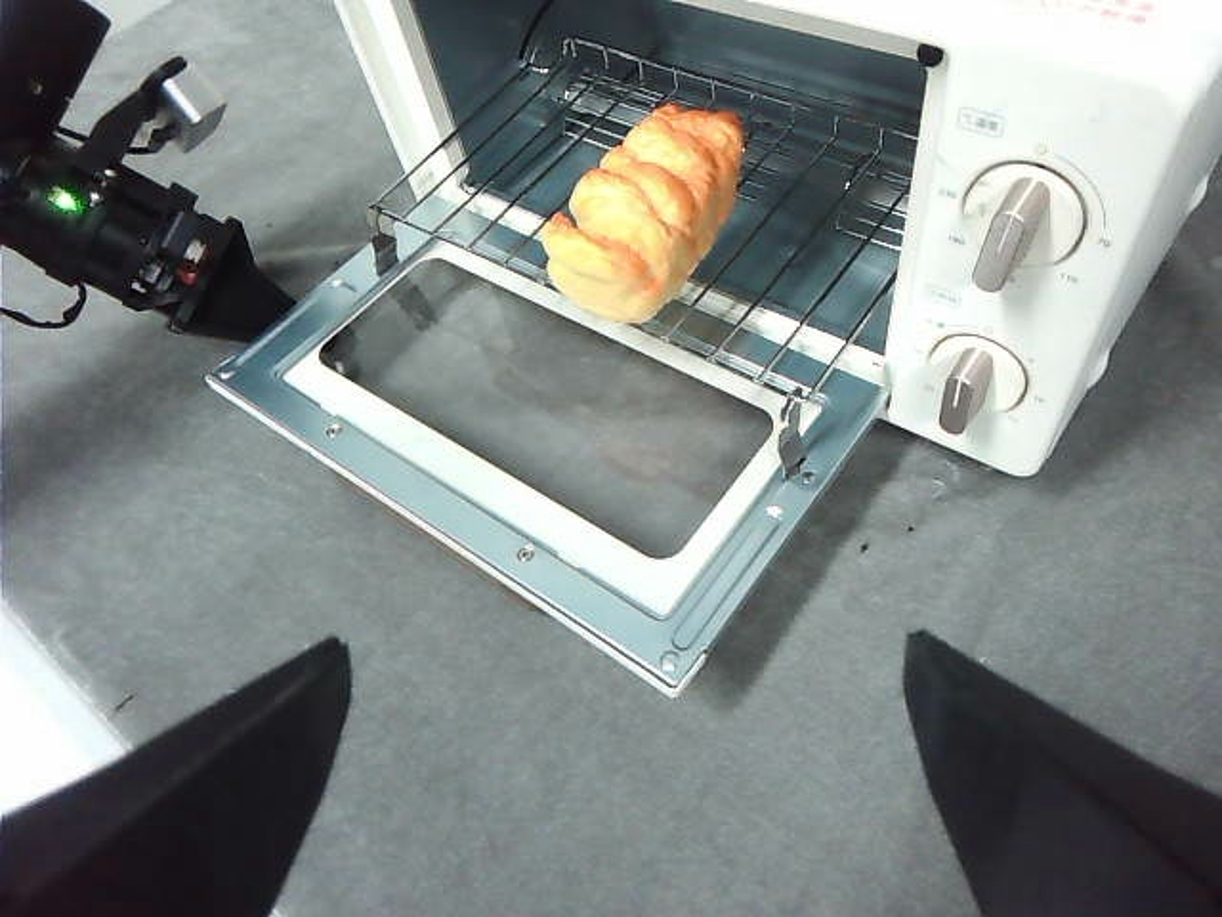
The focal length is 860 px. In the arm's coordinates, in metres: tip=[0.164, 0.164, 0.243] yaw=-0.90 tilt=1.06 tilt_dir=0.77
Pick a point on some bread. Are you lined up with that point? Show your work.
Bread: at (646, 182)
Where the gripper would land if lowered straight down: below the picture
Offset right in the picture ~ -0.008 m
Offset up in the picture ~ 0.252 m
Picture right, in the arm's axes = (cos(yaw), sin(yaw)) = (cos(-0.90), sin(-0.90)) = (0.622, -0.783)
Picture up, in the arm's axes = (-sin(yaw), cos(yaw)) = (0.783, 0.622)
Move = offset right * picture right + offset up * picture up = -0.008 * (0.622, -0.783) + 0.252 * (0.783, 0.622) = (0.192, 0.163) m
Goal = tip + move = (0.164, 0.164) + (0.192, 0.163) = (0.356, 0.327) m
Length of the move = sqrt(0.192**2 + 0.163**2) = 0.252 m
Lined up (within 0.02 m)? 0.252 >= 0.02, so no
